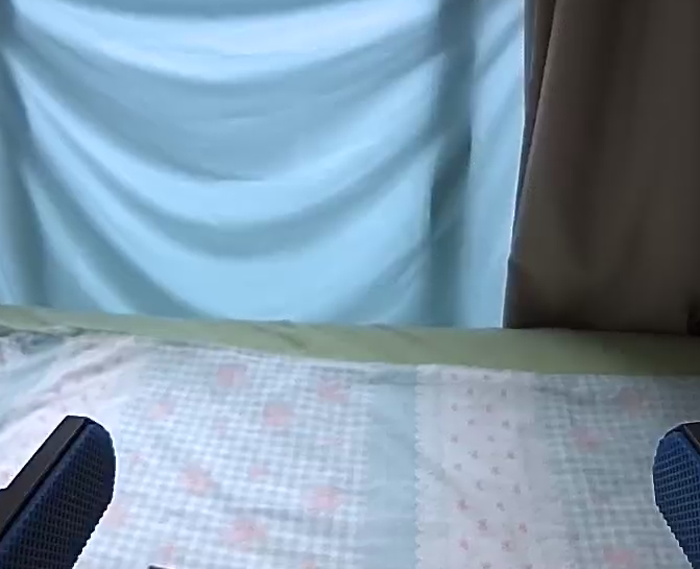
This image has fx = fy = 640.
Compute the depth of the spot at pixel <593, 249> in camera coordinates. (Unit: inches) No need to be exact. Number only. 39
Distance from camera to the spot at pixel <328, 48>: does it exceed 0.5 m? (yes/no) yes
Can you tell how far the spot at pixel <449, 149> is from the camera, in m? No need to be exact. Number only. 1.17
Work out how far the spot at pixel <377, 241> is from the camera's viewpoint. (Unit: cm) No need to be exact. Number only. 127
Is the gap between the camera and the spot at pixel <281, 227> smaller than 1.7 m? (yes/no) yes
